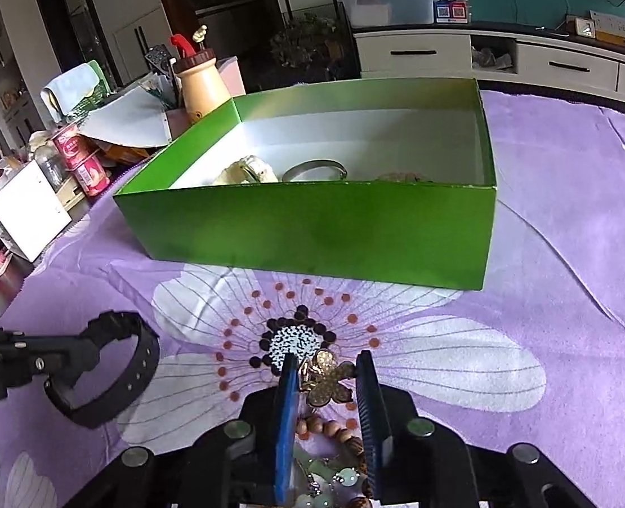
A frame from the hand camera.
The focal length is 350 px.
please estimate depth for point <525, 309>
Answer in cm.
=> Close to 17.4 cm.
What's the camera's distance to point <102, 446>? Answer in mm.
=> Depth: 166 mm.
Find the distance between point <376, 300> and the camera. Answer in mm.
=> It's roughly 204 mm from the lens.
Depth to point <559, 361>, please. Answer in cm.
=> Somewhere near 14.3 cm.
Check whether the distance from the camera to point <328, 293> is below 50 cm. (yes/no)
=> Yes.
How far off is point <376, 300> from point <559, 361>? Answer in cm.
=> Around 11.5 cm.
